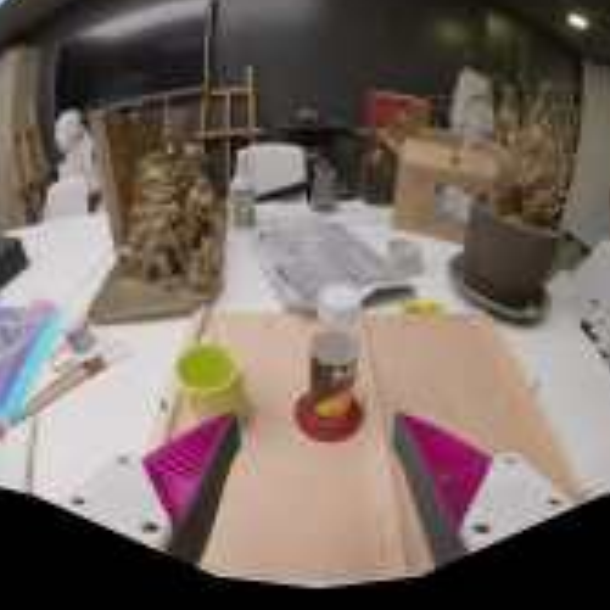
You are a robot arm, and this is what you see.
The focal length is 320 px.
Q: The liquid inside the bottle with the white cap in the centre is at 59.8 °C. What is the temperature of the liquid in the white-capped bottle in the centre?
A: The liquid in the bottle is at 59.8 °C.
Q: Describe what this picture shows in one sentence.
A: A gripper with pink-lined fingers reaches over a wooden board holding a mug and a bottle, on a cluttered table with a sculpture, a potted plant and a cardboard box.
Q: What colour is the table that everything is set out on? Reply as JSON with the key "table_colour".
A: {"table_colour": "white"}
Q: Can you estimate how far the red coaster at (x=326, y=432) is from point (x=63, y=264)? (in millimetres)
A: 866
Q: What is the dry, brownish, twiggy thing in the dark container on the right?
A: A dried-out potted plant
